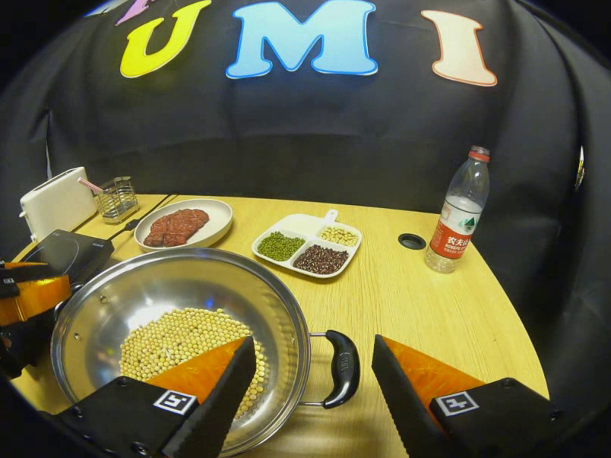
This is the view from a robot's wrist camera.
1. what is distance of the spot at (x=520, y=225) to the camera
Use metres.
0.487 metres
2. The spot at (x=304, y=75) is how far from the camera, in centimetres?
44.8 centimetres
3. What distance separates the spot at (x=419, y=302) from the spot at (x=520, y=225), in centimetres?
50.0 centimetres
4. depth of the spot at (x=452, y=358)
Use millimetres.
206 millimetres
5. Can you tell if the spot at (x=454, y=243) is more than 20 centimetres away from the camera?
Yes
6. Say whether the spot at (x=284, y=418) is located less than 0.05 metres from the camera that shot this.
No
